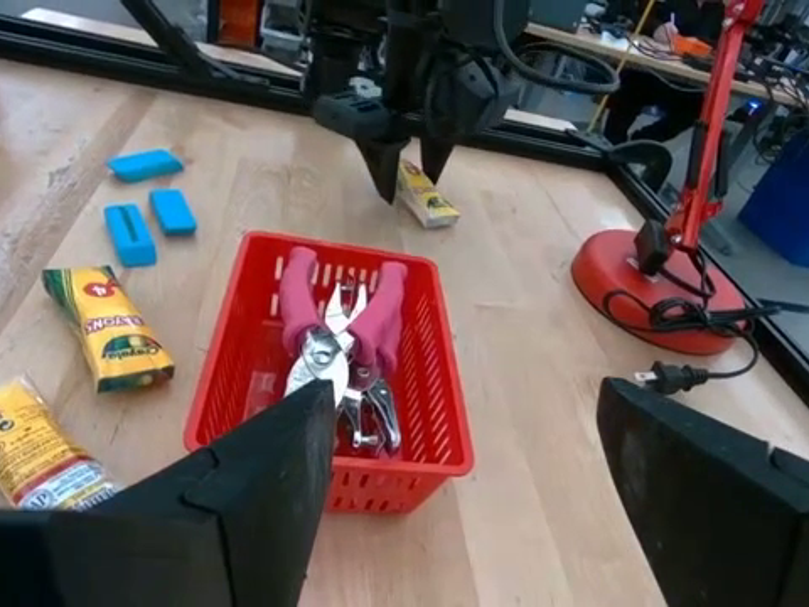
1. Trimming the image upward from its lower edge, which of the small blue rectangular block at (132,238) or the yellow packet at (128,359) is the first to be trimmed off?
the yellow packet
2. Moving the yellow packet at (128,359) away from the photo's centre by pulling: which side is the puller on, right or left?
left
